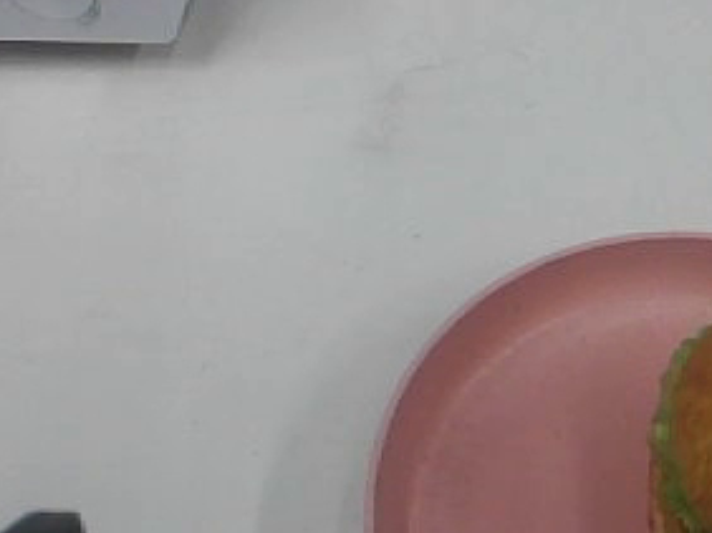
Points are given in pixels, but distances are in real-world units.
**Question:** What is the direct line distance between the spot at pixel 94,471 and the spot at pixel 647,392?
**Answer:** 18.2 cm.

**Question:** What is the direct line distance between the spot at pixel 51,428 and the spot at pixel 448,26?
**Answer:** 24.6 cm.

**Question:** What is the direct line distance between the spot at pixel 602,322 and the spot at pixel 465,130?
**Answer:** 11.7 cm.

